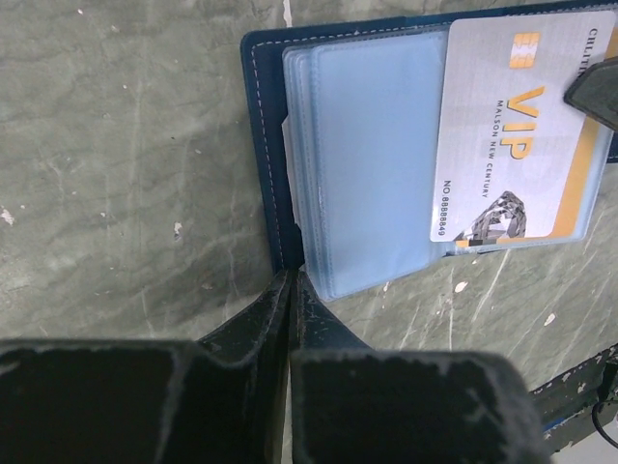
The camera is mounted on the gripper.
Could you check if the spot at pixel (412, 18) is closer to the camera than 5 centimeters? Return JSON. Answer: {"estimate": false}
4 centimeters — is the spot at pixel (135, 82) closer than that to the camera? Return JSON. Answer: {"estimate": false}
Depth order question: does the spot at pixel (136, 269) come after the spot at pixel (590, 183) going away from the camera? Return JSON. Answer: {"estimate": false}
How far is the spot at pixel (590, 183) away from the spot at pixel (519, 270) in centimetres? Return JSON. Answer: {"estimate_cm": 8.0}
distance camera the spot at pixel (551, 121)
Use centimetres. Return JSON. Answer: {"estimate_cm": 14.3}
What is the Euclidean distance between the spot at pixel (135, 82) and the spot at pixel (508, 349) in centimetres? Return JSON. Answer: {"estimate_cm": 26.7}
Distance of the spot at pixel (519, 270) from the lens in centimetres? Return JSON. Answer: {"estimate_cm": 22.3}
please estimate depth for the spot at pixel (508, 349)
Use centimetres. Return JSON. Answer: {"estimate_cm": 25.5}
